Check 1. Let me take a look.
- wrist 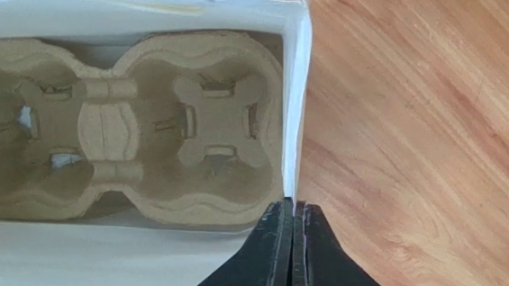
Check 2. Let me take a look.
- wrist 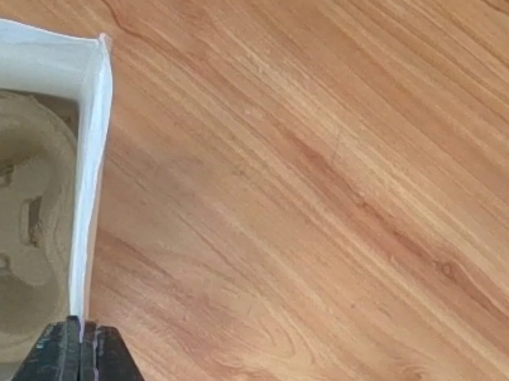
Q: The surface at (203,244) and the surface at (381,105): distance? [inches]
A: 4.4 in
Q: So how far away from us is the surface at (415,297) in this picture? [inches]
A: 17.1 in
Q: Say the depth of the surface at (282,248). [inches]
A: 16.4 in
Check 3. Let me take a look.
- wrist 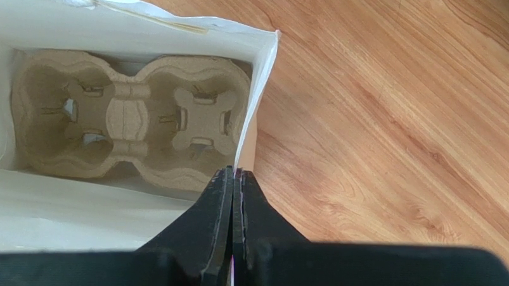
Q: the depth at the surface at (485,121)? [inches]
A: 16.2 in
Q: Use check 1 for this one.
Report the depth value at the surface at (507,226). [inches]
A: 16.1 in
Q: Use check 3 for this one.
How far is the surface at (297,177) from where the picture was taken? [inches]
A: 16.0 in
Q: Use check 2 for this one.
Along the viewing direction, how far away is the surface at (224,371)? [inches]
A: 16.1 in
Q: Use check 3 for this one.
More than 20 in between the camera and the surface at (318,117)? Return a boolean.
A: false
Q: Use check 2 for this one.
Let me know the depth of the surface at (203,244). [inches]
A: 16.0 in
